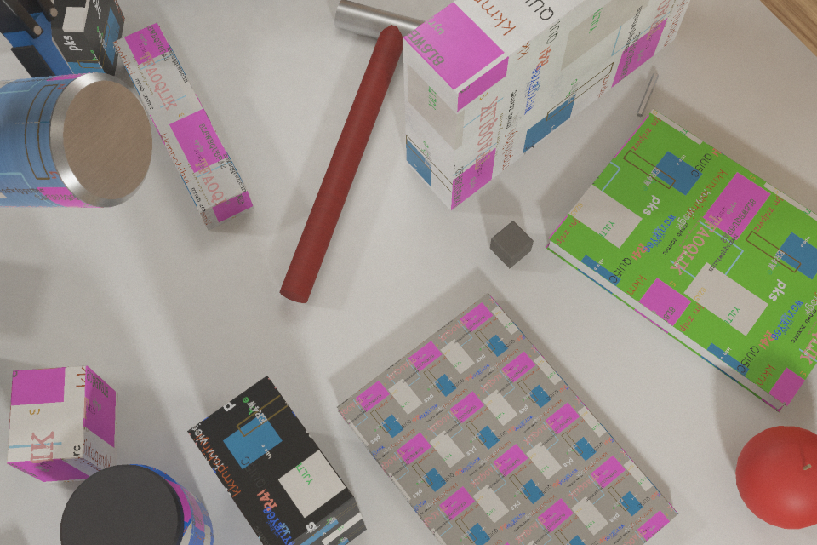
Operator: What is the direct line distance between the box at (88, 34) and the spot at (145, 54)?
(A) 8 cm (B) 5 cm
Robot: (B) 5 cm
Operator: Determine the distance from the spot at (722, 464) to the spot at (538, 77).
(A) 34 cm (B) 51 cm
Robot: (A) 34 cm
Operator: Which has the larger depth value, the spot at (295, 527) or the spot at (538, 77)?
(A) the spot at (295, 527) (B) the spot at (538, 77)
Robot: (B) the spot at (538, 77)
Operator: Give an estimate of the distance between the spot at (89, 67) and the spot at (295, 527).
(A) 48 cm (B) 86 cm
Robot: (A) 48 cm
Operator: how far away is the spot at (590, 450) from the spot at (206, 492)
(A) 16 cm (B) 30 cm (C) 8 cm (D) 4 cm
Robot: (B) 30 cm
Operator: Need depth of the box at (88, 34) from the camera.
(A) 43 cm (B) 21 cm (C) 88 cm
Robot: (C) 88 cm
